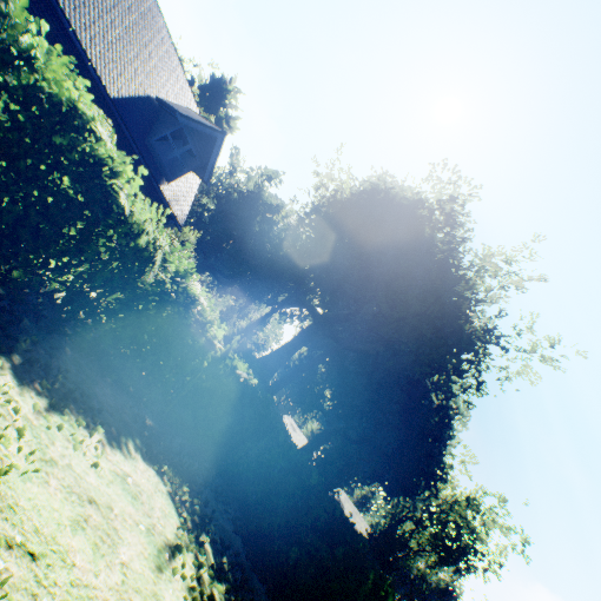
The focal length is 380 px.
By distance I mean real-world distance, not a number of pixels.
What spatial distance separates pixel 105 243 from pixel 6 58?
254 cm

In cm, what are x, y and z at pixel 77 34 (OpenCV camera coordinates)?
(-691, -824, 1069)

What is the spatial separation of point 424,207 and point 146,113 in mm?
27943

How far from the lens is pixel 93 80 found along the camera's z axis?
11820 millimetres

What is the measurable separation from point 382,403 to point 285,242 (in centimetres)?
2186

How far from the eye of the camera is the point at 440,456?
48267 millimetres

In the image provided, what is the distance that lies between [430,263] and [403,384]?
40.6 feet

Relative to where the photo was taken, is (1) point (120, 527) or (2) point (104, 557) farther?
(1) point (120, 527)

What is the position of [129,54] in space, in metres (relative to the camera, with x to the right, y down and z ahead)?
(-6.51, -9.34, 13.29)

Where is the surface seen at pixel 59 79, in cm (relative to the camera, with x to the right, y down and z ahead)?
(-279, -256, 402)

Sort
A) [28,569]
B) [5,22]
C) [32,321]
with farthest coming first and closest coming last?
[32,321] > [5,22] > [28,569]

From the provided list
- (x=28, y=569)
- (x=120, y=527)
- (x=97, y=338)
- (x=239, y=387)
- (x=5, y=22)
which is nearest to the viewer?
(x=28, y=569)

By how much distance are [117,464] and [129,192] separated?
382 cm

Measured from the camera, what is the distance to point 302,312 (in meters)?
50.7

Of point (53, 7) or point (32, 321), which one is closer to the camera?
point (32, 321)

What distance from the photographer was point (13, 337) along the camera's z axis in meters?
4.27

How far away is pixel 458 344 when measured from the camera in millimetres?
33036

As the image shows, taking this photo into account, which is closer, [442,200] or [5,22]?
[5,22]

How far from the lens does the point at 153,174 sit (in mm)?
14697

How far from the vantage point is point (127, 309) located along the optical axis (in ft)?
22.0

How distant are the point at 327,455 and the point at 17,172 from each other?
63.9 feet

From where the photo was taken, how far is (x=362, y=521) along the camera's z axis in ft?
185

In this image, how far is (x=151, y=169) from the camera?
14.5 metres
